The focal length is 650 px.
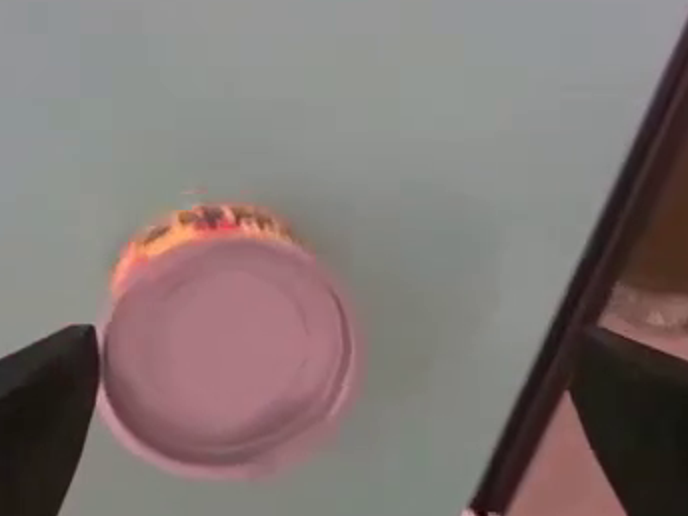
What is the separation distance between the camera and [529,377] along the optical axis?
0.22 m

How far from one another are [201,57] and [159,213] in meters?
0.04

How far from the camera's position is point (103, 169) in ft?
0.53

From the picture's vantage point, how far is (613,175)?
20.7 cm

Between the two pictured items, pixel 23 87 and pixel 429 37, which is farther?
pixel 429 37

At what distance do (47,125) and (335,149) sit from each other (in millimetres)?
75

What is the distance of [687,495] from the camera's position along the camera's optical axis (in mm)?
86

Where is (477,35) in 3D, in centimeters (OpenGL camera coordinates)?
(3.6, 6.1, -18.0)

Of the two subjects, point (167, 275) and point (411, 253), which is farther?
point (411, 253)

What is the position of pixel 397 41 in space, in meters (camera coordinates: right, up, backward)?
(0.014, 0.058, -0.174)

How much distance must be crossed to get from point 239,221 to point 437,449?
0.11 m

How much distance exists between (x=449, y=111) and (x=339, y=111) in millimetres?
32

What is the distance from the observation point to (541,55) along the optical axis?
0.19 m

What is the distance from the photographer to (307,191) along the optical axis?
0.589ft

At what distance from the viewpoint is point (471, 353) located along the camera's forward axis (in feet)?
0.70

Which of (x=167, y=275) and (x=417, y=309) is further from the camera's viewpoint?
(x=417, y=309)

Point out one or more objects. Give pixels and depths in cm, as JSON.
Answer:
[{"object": "short can", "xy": [229, 361], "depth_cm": 15.6}]

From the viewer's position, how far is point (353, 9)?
0.550 ft
